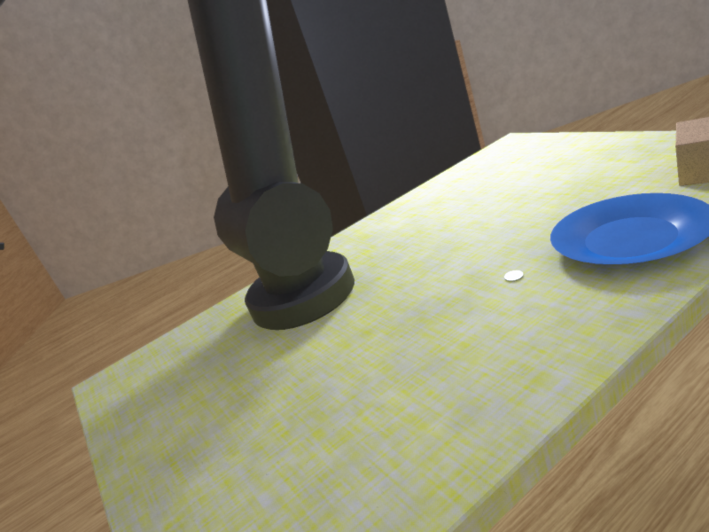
Query: Has the point at column 433, row 11 got more than 400 centimeters of space between it and the camera? (yes/no)
Result: No.
Query: Depth estimate for the plate at column 632, row 229, please. A rough figure will do. Use a full sentence.
Result: From the lens, the plate at column 632, row 229 is about 59 centimeters away.
Query: I want to know how far the point at column 305, row 289 is from the camera. A rough figure will do. Use a full sentence.
Result: Along the camera's viewing axis, the point at column 305, row 289 is 66 centimeters out.
Query: From where this photo was taken, how far away is the point at column 686, row 229? A rough figure will do. Use a full sentence.
Result: Looking through the camera, the point at column 686, row 229 is about 55 centimeters away.
Query: What is the true 3D distance from the plate at column 632, row 229 to the point at column 571, row 251? A rough figure will do. Use a full sentence.
Result: As the crow flies, the plate at column 632, row 229 to the point at column 571, row 251 is 8 centimeters.
Query: Which is nearer to us in this shot, the point at column 571, row 251 or the point at column 393, row 260? Use a full sentence.
Result: In the comparison between the point at column 571, row 251 and the point at column 393, row 260, the closer to the camera is the point at column 571, row 251.
Query: I'd like the distance from the camera to the point at column 339, row 292. A rough figure will do. Use a full sentence.
Result: In camera coordinates, the point at column 339, row 292 has a depth of 67 centimeters.
